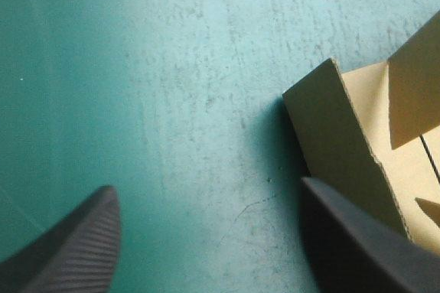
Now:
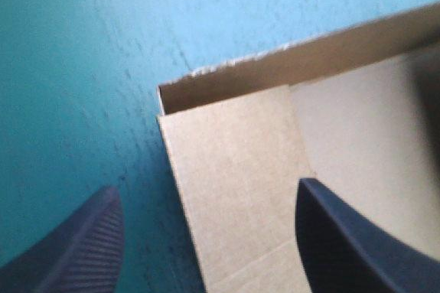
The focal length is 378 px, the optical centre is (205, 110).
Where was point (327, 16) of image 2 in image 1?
out of view
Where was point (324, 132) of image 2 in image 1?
out of view
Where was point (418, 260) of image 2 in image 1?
on the gripper
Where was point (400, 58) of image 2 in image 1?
out of view
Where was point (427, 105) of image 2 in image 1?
out of view
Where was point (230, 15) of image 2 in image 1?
out of view
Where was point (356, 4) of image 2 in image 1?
out of view
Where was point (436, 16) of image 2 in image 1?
out of view
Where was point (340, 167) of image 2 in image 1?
out of view
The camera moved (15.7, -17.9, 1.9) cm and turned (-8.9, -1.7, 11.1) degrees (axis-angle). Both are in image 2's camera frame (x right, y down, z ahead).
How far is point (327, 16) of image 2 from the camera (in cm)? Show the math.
In image 1: out of view, so can't triangulate
Estimated depth: about 31.7 cm
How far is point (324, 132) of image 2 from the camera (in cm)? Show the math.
In image 1: out of view, so can't triangulate
Estimated depth: about 30.5 cm
